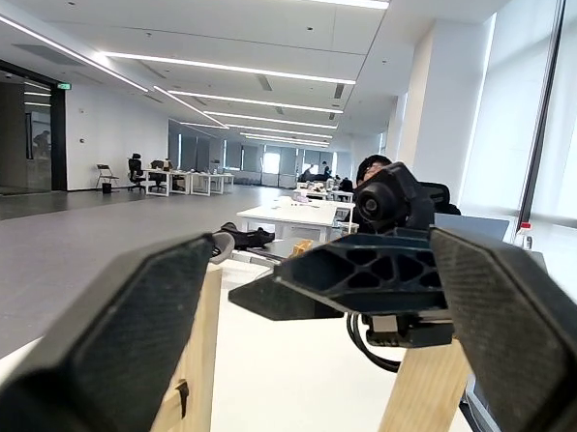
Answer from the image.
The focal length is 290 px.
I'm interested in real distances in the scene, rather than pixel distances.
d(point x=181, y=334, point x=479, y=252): 8 cm.
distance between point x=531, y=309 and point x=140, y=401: 9 cm.
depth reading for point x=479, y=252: 7 cm.
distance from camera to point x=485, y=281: 7 cm.
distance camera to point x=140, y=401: 6 cm.
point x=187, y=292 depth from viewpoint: 8 cm.
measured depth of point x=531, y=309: 6 cm.
